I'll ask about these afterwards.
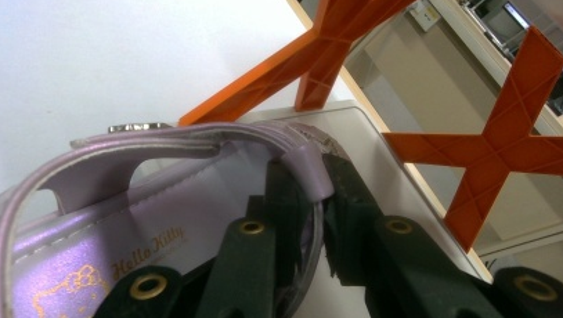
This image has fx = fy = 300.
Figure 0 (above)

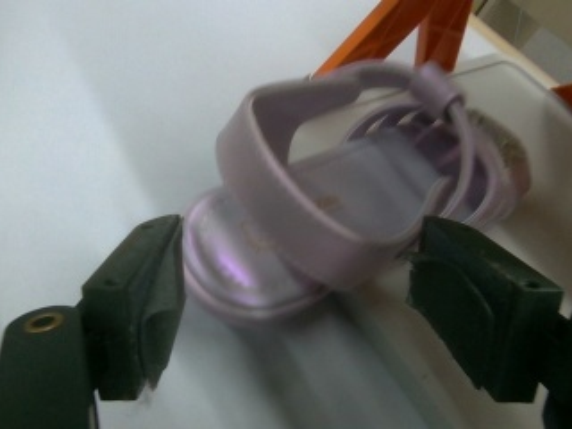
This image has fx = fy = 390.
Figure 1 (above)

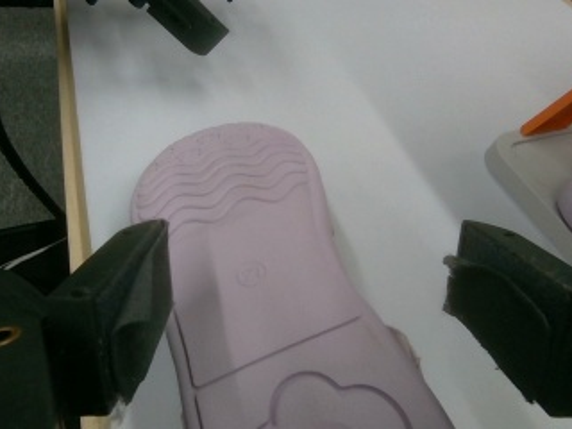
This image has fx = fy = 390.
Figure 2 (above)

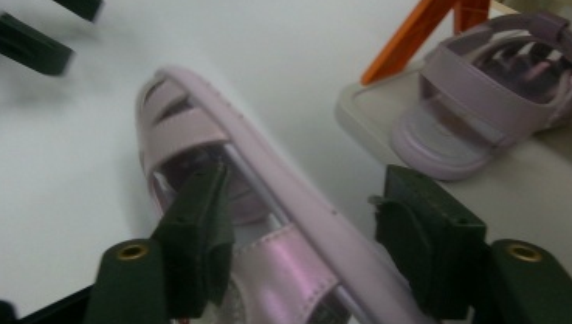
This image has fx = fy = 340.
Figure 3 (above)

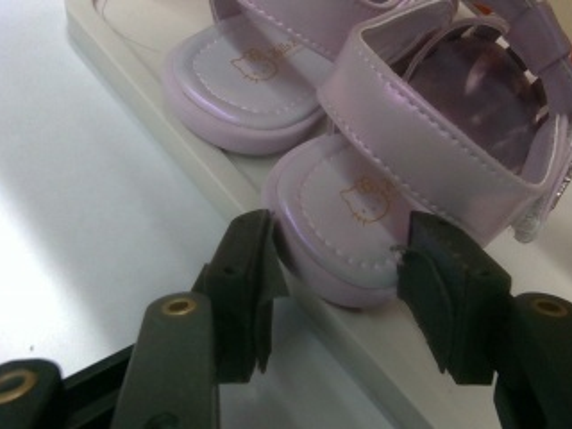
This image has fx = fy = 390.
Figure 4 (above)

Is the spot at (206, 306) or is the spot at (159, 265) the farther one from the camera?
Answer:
The spot at (159, 265).
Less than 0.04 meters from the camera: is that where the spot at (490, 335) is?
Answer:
No.
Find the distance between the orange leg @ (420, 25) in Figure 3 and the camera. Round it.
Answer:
0.24 meters.
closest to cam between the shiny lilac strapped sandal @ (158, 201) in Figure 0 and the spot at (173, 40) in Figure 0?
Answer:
The shiny lilac strapped sandal @ (158, 201) in Figure 0.
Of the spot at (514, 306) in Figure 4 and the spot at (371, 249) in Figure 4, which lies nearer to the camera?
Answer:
The spot at (514, 306) in Figure 4.
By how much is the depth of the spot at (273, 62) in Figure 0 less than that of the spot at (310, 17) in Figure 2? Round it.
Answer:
0.15 meters.
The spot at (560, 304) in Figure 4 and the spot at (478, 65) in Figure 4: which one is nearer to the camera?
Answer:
The spot at (560, 304) in Figure 4.
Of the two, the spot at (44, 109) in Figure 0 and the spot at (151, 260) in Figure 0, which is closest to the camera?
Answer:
The spot at (151, 260) in Figure 0.
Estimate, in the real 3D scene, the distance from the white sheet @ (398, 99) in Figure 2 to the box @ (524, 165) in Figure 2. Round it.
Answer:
0.09 meters.
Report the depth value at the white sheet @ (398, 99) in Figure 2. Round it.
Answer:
0.27 meters.
